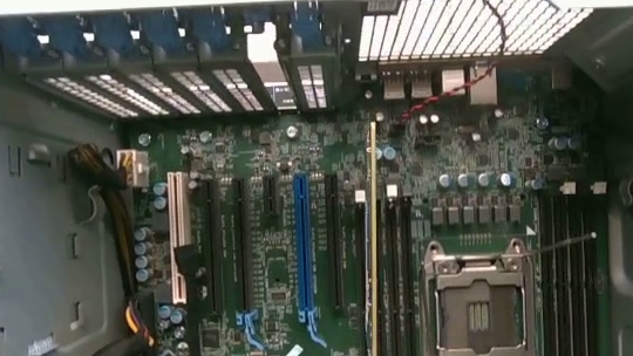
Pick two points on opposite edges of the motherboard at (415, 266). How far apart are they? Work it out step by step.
Real size ≈ 31.6 cm
Endpoints: (138, 277), (606, 259)
Apparent size = √((606 - 138)² + (277 - 259)²) = 468 px
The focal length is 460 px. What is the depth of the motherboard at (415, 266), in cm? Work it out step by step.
Depth = focal length · real size / apparent size = 460 · 31.6 / 468 = 31.1 cm
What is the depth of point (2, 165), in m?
0.202
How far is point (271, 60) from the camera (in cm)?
21.2
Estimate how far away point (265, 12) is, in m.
0.195
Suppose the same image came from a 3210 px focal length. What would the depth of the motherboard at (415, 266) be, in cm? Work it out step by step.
Depth = focal length · real size / apparent size = 3210 · 31.6 / 468 = 216.7 cm
